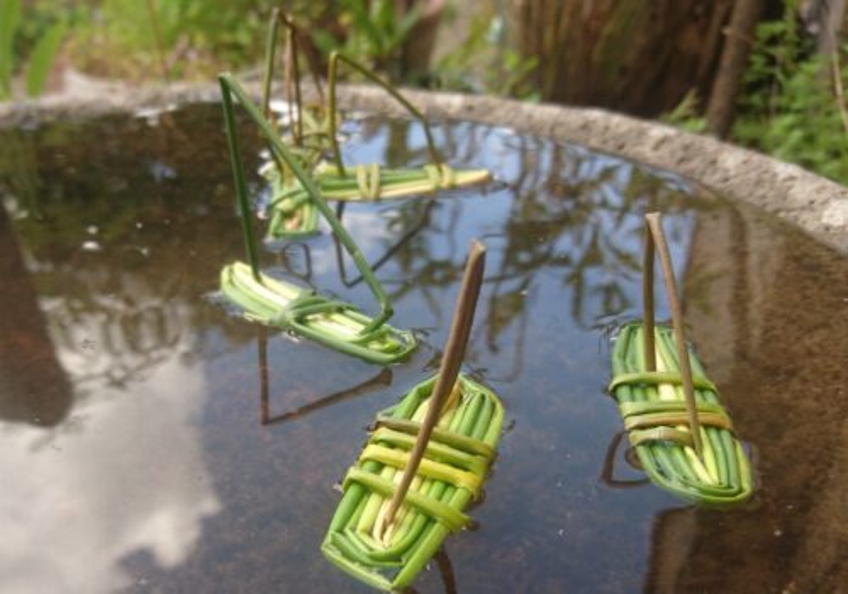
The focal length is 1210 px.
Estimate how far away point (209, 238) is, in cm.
44.4
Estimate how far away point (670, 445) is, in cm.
33.1
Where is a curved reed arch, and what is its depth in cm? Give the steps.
Location: (304, 182)
Endpoints: (219, 77), (382, 325)
Size in the image = √((382 − 219)² + (325 − 77)²) = 297 px
True size ≈ 8.9 cm
Distance from the camera = focal length × true size ÷ size in the image = 1210 × 8.9 ÷ 297 = 36.3 cm
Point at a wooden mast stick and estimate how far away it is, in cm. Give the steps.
Location: (445, 372)
Endpoints: (380, 535), (482, 246)
Size in the image = √((482 − 380)² + (535 − 246)²) = 306 px
True size ≈ 7.1 cm
Distance from the camera = focal length × true size ÷ size in the image = 1210 × 7.1 ÷ 306 = 28.1 cm
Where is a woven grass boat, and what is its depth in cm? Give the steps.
Location: (674, 401)
Endpoints: (647, 218), (708, 503)
Size in the image = √((708 − 647)² + (503 − 218)²) = 291 px
True size ≈ 8.0 cm
Distance from the camera = focal length × true size ÷ size in the image = 1210 × 8.0 ÷ 291 = 33.3 cm
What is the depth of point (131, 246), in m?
0.44
